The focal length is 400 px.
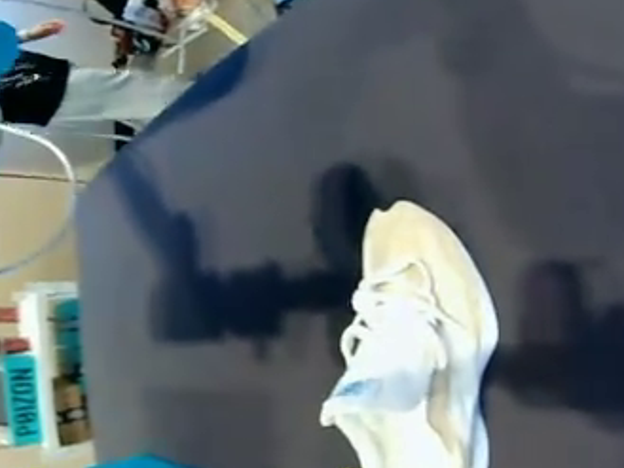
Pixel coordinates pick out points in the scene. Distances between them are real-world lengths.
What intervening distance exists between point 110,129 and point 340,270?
232.7cm

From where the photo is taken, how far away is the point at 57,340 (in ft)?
5.014

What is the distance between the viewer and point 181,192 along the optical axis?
2.059 ft

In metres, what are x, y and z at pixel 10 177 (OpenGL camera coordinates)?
(-1.533, 0.394, -1.678)

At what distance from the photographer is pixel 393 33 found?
0.413m

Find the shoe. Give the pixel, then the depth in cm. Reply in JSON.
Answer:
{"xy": [414, 338], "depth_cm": 26.5}

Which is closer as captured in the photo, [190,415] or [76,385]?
[190,415]

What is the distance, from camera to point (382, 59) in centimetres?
42.1

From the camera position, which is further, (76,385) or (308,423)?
(76,385)

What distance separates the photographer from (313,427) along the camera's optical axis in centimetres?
42.4

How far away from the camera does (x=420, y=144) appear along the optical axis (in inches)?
15.34

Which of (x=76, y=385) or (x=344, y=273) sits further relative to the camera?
(x=76, y=385)

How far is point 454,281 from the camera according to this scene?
305mm

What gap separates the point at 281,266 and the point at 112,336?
493 millimetres

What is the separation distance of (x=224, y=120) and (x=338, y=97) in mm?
198

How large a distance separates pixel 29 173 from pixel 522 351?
227.4 centimetres

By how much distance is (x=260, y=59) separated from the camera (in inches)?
21.19

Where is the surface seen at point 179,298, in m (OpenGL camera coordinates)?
(-0.211, -0.101, -0.608)
